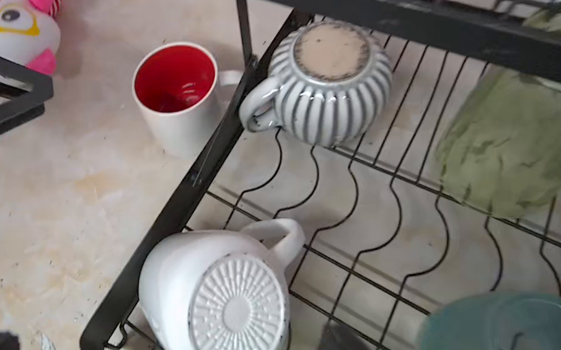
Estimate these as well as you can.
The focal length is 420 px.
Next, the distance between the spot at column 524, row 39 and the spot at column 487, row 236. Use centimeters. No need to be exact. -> Approx. 24 cm.
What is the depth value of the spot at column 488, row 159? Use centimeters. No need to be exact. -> Approx. 36 cm.
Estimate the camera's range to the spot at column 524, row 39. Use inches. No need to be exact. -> Approx. 7 in.
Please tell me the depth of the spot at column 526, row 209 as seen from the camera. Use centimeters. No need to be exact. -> Approx. 38 cm.
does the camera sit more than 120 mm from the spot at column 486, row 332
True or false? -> True.
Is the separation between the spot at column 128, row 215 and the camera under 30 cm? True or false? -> False.
